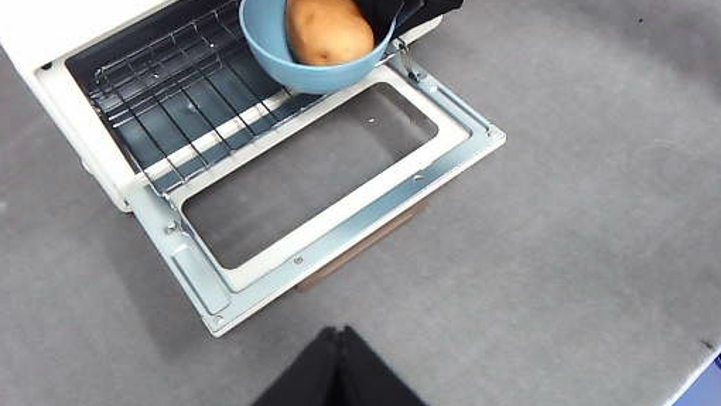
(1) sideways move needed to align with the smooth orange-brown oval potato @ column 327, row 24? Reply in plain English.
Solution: Lining my fingers up with the smooth orange-brown oval potato @ column 327, row 24 takes a sideways move of 0.9cm left.
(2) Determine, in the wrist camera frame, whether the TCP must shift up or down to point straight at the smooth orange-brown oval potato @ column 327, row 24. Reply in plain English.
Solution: To line up on the smooth orange-brown oval potato @ column 327, row 24, the camera view shows the gripper should go up.
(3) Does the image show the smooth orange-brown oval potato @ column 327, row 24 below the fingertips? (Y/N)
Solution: N.
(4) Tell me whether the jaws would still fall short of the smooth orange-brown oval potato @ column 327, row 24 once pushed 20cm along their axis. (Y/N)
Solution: Y.
